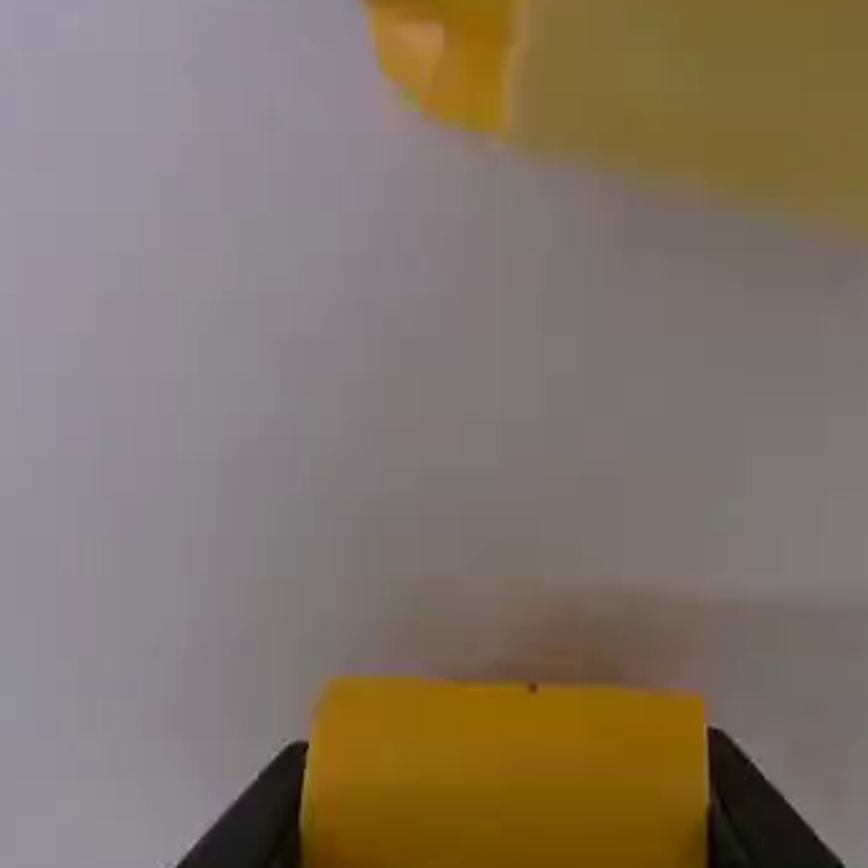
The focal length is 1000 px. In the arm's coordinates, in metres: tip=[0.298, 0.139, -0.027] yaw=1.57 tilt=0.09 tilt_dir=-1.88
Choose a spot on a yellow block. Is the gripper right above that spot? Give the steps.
Yellow block: pixel (509, 838)
Going straight down, the gripper lands at: (511, 790)
Gap right in the image ≈ 0.001 m
Gap up in the image ≈ 0.010 m, after correcting for the viewing angle (in raw pixels, the point is below the landing spot)
Image right, in the arm's axes = (cos(yaw), sin(yaw)) = (cos(1.57), sin(1.57)) = (0.001, 1.000)
Image up, in the arm's axes = (-sin(yaw), cos(yaw)) = (-1.000, 0.001)
Move = gap right × image right + gap up × image up = 0.001 × (0.001, 1.000) + 0.010 × (-1.000, 0.001) = (-0.010, 0.001) m
New position = tip + move = (0.298, 0.139) + (-0.010, 0.001) = (0.288, 0.140) m
Length of the move = √((-0.010)² + 0.001²) = 0.010 m
Lined up (within 0.02 m)? 0.010 < 0.02, so yes
